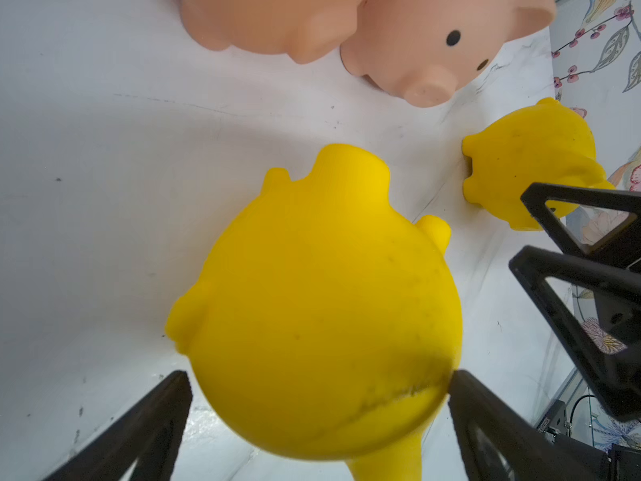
If the end effector should aim straight at the pink piggy bank @ column 303, row 29, what in-plane move is needed? (Unit: inches) Reply in plain English.
Answer: Shift 0.3 inches left and 4.3 inches up.
how far do I still have to push forward to be even with the pink piggy bank @ column 303, row 29
(Unit: inches) Reply in plain English.
Answer: Approximately 3.0 inches.
